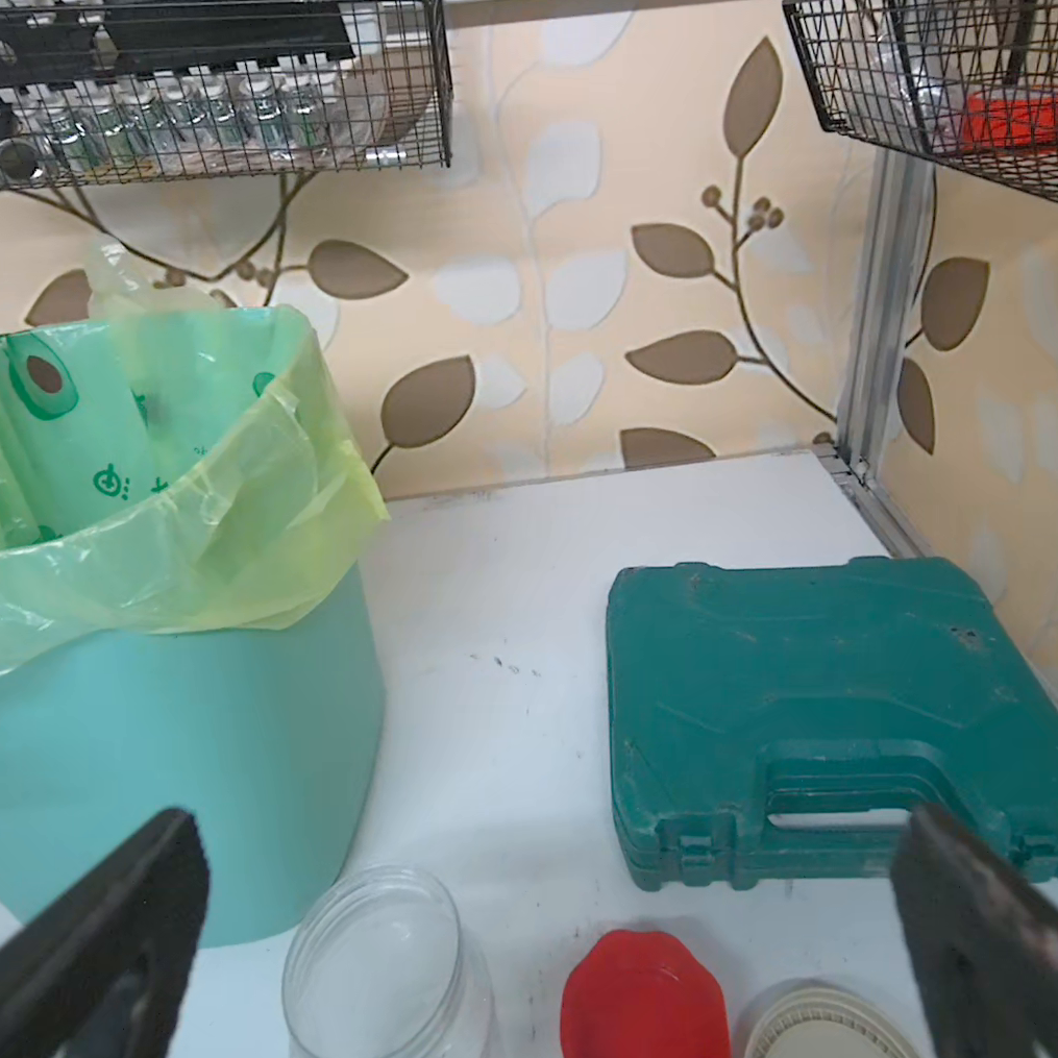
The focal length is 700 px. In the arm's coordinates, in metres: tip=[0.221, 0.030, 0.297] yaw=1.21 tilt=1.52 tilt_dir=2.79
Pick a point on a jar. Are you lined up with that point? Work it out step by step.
Jar: pixel (387, 994)
Spot straight below the gripper: below the picture
Error right in the picture ≈ -0.075 m
Error up in the picture ≈ 0.065 m
Picture right, in the arm's axes = (cos(yaw), sin(yaw)) = (cos(1.21), sin(1.21)) = (0.353, 0.936)
Picture up, in the arm's axes = (-sin(yaw), cos(yaw)) = (-0.936, 0.353)
Move = error right × picture right + error up × picture up = -0.075 × (0.353, 0.936) + 0.065 × (-0.936, 0.353) = (-0.087, -0.047) m
New position = tip + move = (0.221, 0.030) + (-0.087, -0.047) = (0.134, -0.017) m
Distance to move = √((-0.087)² + (-0.047)²) = 0.099 m
Lined up (within 0.02 m)? 0.099 ≥ 0.02, so no
